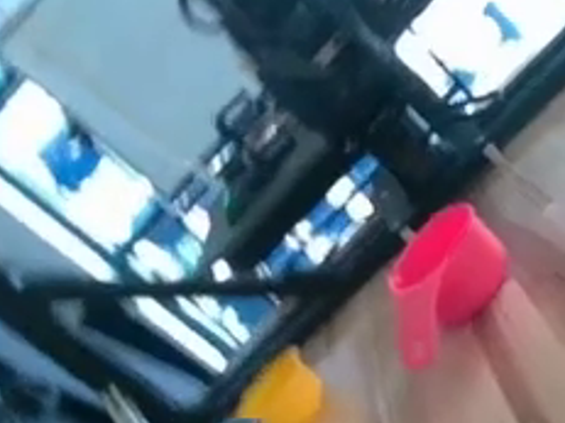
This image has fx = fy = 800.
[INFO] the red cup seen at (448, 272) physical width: 9.2cm
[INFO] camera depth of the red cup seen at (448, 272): 52.3cm
